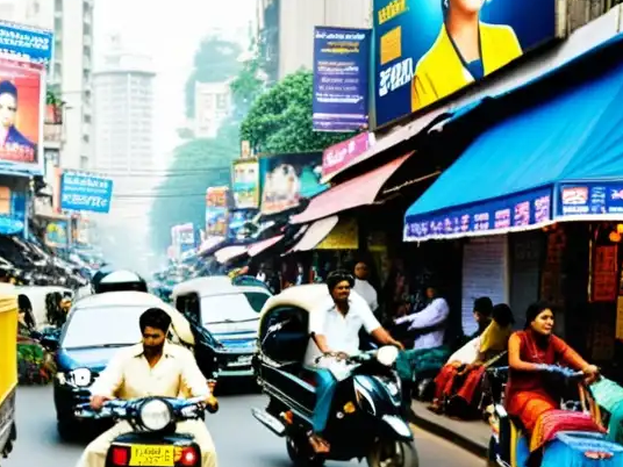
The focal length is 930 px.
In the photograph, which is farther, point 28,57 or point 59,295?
point 28,57

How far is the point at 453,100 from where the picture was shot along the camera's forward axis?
53.4ft

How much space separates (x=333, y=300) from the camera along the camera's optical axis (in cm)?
848

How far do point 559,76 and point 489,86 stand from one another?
3.89 metres

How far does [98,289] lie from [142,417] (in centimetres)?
2229

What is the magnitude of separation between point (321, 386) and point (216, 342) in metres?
6.79

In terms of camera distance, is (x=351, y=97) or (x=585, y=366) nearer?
(x=585, y=366)

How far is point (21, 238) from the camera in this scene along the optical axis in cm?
4576

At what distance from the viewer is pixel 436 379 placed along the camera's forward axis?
1339 centimetres

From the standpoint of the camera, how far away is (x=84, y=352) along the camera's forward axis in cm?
1115

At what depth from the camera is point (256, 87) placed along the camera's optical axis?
72.2 m

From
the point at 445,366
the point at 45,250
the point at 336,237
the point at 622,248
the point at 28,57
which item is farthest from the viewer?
the point at 45,250

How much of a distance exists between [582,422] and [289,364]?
3.39 meters

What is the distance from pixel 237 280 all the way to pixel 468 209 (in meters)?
10.1

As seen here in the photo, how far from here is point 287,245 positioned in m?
30.6

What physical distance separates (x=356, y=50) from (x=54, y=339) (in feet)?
42.6

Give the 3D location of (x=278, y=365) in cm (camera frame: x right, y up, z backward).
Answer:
(-34, -136, -950)

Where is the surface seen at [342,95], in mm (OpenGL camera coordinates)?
(731, 3323, -22569)

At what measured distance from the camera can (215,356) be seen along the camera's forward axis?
47.7 feet

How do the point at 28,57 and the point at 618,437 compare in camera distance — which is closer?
the point at 618,437

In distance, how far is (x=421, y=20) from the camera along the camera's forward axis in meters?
17.4

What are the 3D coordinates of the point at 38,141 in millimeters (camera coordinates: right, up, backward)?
(-12254, 4152, -41084)

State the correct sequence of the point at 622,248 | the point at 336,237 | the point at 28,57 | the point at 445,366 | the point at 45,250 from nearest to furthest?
the point at 622,248
the point at 445,366
the point at 336,237
the point at 28,57
the point at 45,250
